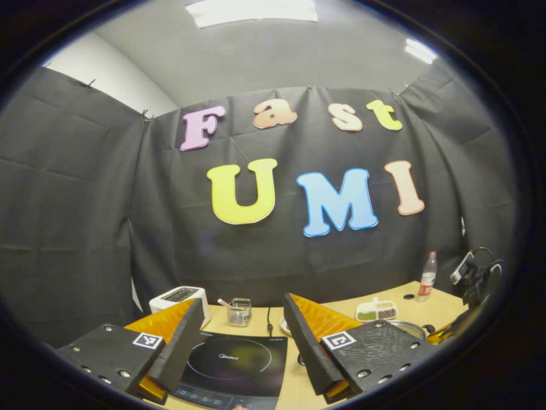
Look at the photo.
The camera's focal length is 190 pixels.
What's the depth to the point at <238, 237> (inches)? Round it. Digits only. 33
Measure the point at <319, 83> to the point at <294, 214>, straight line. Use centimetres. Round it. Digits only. 238
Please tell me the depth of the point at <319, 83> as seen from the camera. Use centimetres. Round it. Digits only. 199
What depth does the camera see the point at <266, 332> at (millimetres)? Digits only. 515
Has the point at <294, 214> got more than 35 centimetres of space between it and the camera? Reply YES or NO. YES
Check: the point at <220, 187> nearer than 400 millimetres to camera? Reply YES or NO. NO
